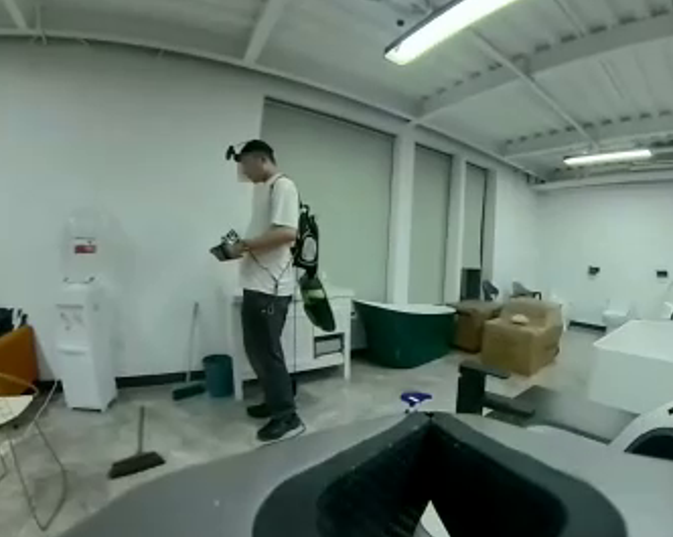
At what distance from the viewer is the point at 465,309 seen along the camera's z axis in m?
3.31

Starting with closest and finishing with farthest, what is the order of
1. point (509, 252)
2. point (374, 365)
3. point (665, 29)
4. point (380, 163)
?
point (665, 29)
point (374, 365)
point (380, 163)
point (509, 252)

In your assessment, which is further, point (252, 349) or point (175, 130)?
point (175, 130)

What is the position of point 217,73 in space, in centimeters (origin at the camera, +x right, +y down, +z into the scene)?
(-113.5, -169.5, 251.1)

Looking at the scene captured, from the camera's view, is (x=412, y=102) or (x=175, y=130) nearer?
(x=175, y=130)

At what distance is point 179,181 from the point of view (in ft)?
8.18

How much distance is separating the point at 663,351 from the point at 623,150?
8.864 ft

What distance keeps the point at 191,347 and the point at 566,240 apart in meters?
5.38

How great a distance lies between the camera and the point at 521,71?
192.4 cm

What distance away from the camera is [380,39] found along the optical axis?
221.4 centimetres

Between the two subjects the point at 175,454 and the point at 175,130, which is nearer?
the point at 175,454

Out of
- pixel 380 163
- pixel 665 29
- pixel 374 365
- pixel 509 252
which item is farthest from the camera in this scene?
pixel 509 252

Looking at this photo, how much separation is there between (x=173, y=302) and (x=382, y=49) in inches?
109.88

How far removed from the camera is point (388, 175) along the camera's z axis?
11.594 feet

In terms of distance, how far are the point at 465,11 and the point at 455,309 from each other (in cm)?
300.4

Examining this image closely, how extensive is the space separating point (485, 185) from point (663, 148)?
266.0cm

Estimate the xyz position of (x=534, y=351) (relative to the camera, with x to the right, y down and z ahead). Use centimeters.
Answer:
(187.1, 83.8, 248.8)

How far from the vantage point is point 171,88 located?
92.95 inches

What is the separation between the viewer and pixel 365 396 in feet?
7.74

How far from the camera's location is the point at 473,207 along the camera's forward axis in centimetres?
426.1

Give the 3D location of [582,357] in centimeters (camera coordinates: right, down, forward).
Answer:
(282.3, 110.2, 275.0)

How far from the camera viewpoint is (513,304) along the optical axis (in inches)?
119.11

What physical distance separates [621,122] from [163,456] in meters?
5.17
